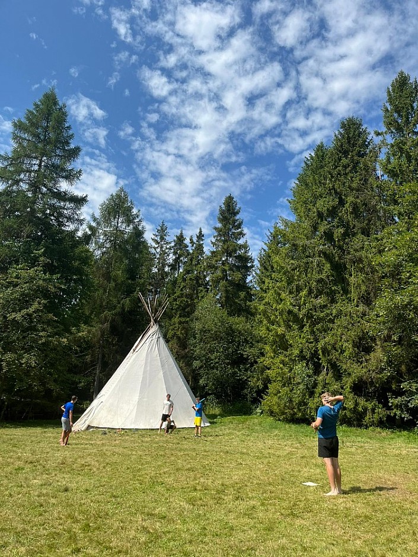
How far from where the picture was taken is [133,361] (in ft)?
53.6

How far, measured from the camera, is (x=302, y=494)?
587 centimetres

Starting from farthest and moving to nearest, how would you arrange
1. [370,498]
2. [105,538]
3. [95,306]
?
1. [95,306]
2. [370,498]
3. [105,538]

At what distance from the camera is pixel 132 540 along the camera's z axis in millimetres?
4023

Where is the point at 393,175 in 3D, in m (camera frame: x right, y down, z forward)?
(7.63, -4.27, 15.56)

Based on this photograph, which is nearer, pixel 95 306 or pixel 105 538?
pixel 105 538

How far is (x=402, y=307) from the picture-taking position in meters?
13.0

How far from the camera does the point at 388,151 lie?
16234 mm

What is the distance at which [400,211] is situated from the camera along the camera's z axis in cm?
1467

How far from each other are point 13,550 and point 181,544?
5.38ft

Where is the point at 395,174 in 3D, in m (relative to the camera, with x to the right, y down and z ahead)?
(7.68, -4.28, 15.52)

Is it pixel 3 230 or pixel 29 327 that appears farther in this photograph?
pixel 3 230

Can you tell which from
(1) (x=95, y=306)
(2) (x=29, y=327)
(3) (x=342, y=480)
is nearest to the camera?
(3) (x=342, y=480)

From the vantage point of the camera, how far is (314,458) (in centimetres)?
913

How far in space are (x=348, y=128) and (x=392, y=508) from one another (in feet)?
60.2

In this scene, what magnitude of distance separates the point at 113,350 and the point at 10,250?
40.1 feet

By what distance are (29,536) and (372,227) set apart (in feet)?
55.1

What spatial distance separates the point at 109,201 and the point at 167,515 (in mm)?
28349

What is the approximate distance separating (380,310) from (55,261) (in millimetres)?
17235

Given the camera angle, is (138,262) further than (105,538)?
Yes

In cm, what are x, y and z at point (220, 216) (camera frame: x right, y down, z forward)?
(103, -537, 3272)

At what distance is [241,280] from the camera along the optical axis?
98.6ft

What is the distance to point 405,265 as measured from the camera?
12953 millimetres
